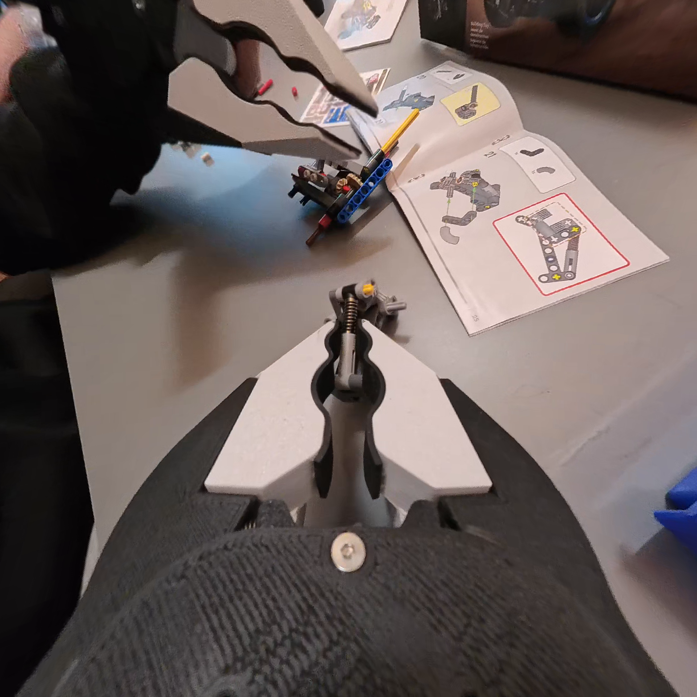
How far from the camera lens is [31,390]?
23.6cm

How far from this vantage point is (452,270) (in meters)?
0.18

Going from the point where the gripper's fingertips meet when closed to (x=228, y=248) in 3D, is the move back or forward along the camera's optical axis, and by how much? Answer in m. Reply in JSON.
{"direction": "forward", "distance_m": 0.098}

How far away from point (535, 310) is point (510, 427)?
65mm

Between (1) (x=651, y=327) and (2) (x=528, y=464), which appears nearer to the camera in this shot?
(2) (x=528, y=464)

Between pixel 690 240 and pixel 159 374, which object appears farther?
pixel 159 374

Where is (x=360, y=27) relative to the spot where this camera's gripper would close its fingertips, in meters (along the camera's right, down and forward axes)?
(0.014, -0.370, 0.197)

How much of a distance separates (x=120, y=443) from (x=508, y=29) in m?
0.42

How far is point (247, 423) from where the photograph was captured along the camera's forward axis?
78mm

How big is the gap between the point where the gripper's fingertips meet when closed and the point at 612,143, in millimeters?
207

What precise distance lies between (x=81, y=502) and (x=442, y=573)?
291 mm

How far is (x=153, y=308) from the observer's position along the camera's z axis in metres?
0.25

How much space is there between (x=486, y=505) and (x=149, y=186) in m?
0.44

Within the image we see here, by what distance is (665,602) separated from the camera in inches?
4.04

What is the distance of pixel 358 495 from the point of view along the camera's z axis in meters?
0.14

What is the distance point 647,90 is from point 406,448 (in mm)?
296

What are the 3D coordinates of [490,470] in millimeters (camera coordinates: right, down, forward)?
(33, 28, 67)

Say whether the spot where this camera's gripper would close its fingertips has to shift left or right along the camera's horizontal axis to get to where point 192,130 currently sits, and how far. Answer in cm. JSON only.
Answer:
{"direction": "left", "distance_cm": 8.5}

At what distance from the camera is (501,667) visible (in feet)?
0.13

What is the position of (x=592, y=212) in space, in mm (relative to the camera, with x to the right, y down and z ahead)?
(141, -78, 169)

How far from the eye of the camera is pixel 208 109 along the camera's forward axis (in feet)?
0.50

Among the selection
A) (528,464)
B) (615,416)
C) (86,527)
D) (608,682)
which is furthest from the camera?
(86,527)

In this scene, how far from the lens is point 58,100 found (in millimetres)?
219

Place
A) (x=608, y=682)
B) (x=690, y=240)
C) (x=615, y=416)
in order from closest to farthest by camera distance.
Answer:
1. (x=608, y=682)
2. (x=615, y=416)
3. (x=690, y=240)

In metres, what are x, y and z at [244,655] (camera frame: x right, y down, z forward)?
(-0.014, 0.041, 0.039)

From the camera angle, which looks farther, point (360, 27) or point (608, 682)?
point (360, 27)

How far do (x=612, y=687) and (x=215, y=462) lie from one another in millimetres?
74
